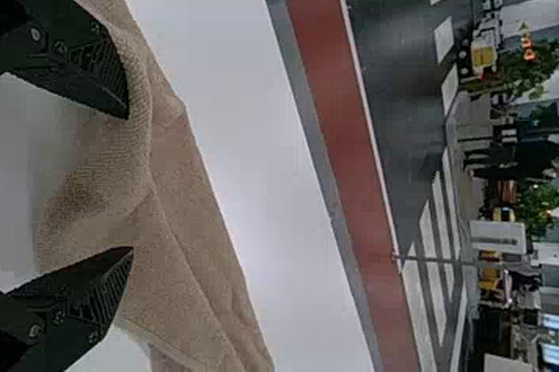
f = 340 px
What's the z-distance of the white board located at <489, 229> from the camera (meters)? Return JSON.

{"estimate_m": 6.462}

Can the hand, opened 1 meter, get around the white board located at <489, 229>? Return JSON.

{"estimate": true}

